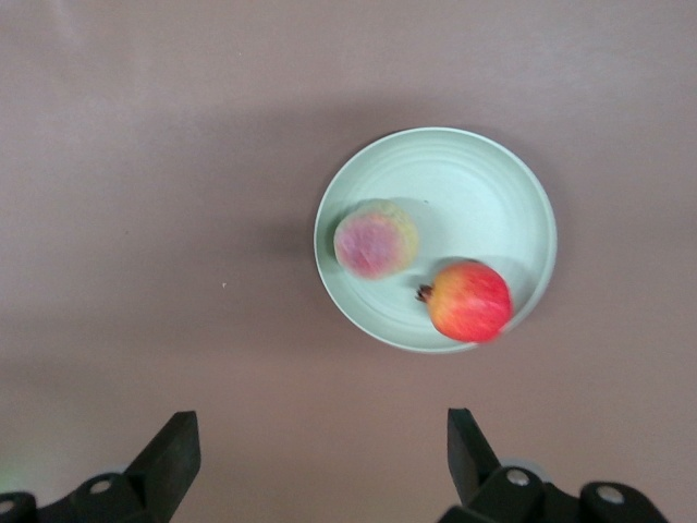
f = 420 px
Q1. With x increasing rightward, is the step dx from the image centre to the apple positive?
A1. yes

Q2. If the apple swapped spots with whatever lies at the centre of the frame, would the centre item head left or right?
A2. right

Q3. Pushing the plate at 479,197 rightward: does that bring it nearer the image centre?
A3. no

